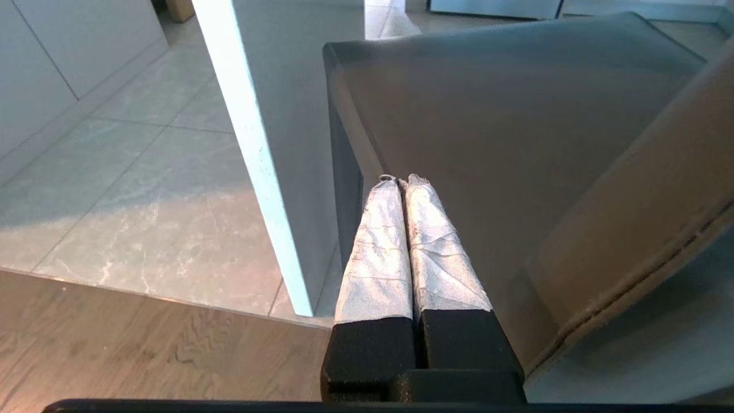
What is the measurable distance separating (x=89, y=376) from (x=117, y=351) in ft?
0.200

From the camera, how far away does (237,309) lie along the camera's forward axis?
0.844 meters

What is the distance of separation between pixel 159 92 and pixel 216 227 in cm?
78.3

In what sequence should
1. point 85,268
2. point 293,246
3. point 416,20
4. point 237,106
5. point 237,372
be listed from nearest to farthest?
point 237,106, point 293,246, point 237,372, point 85,268, point 416,20

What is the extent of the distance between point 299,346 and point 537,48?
68.6 cm

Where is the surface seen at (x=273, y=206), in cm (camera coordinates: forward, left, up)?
(55.7, 14.1, 1.0)

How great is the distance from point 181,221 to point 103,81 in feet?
2.609

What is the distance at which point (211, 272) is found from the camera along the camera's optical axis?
0.907 meters

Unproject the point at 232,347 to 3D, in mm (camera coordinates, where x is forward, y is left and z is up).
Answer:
(787, 288, -283)

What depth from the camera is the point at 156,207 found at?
1044 mm

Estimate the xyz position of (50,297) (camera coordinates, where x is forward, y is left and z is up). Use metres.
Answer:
(0.862, 0.742, -0.195)

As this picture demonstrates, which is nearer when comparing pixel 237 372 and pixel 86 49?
pixel 237 372

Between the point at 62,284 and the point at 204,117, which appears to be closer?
the point at 62,284

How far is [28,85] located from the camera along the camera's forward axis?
1.139 metres

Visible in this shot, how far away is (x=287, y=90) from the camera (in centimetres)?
49.4

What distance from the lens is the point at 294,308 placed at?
2.676ft

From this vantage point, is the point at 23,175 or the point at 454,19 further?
the point at 454,19

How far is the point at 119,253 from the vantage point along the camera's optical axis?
3.086 feet

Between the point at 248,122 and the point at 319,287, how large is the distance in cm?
48.1

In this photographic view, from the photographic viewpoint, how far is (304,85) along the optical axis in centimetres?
55.2

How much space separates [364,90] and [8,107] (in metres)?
1.303

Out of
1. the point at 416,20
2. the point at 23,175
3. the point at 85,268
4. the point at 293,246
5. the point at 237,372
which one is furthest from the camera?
the point at 416,20

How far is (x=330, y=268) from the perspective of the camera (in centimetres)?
91.2
